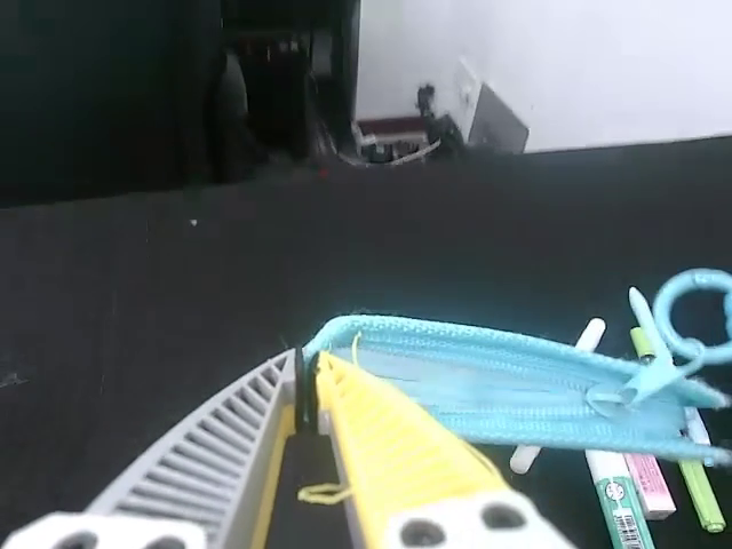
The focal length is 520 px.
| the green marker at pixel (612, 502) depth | 11.4 inches |
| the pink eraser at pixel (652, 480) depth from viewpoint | 11.7 inches |
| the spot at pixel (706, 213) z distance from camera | 19.7 inches |
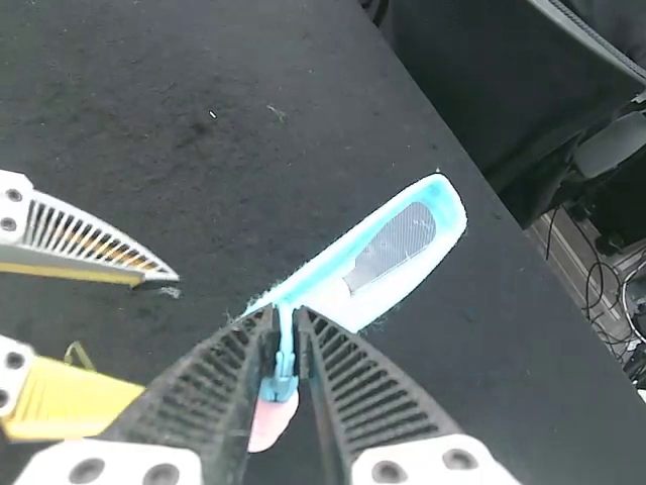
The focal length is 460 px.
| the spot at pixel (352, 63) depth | 20.5 inches |
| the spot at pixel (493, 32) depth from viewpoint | 23.6 inches |
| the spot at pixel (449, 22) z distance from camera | 24.9 inches |
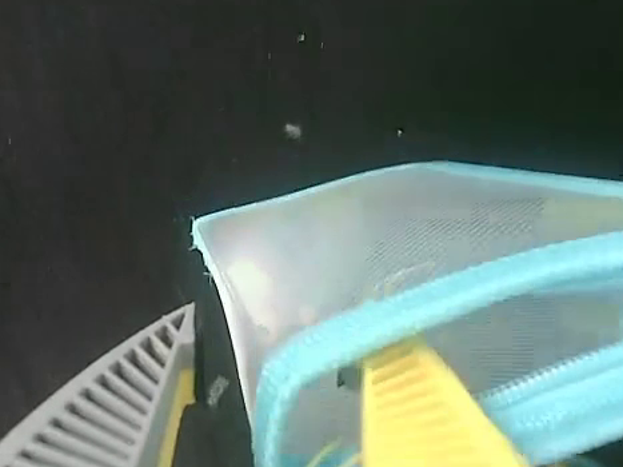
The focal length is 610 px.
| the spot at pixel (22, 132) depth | 12.9 inches |
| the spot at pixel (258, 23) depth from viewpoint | 13.1 inches |
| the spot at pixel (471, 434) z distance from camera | 3.7 inches |
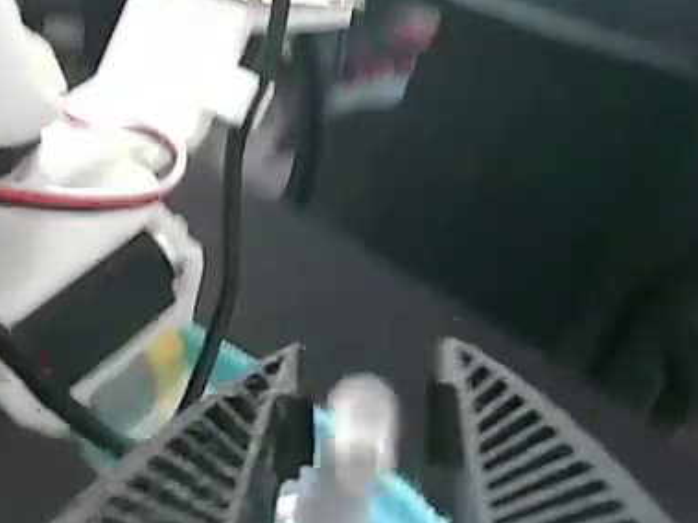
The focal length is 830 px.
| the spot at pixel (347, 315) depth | 20.9 inches |
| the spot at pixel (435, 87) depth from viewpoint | 27.8 inches |
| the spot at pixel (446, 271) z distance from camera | 30.7 inches |
